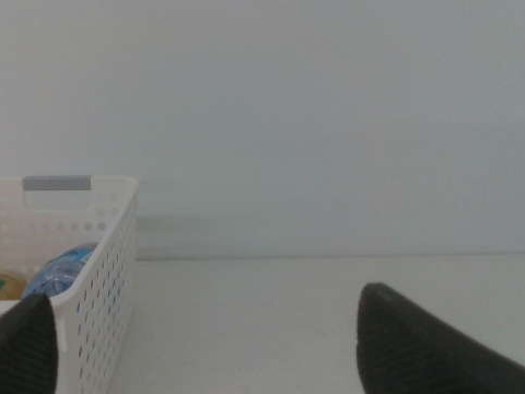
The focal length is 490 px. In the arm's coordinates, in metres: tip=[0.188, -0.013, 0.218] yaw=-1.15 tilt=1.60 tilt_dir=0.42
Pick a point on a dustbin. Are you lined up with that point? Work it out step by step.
Dustbin: at (105, 275)
Where the gripper would land if lowered straight down: below the image
Gap right in the image ≈ -0.066 m
Gap up in the image ≈ 0.229 m
Image right, in the arm's axes = (cos(yaw), sin(yaw)) = (cos(-1.15), sin(-1.15)) = (0.408, -0.913)
Image up, in the arm's axes = (-sin(yaw), cos(yaw)) = (0.913, 0.408)
Move = gap right * image right + gap up * image up = -0.066 * (0.408, -0.913) + 0.229 * (0.913, 0.408) = (0.182, 0.154) m
Target = tip + move = (0.188, -0.013) + (0.182, 0.154) = (0.370, 0.141) m
Distance to move = sqrt(0.182^2 + 0.154^2) = 0.238 m
Lined up (within 0.02 m)? 0.238 >= 0.02, so no
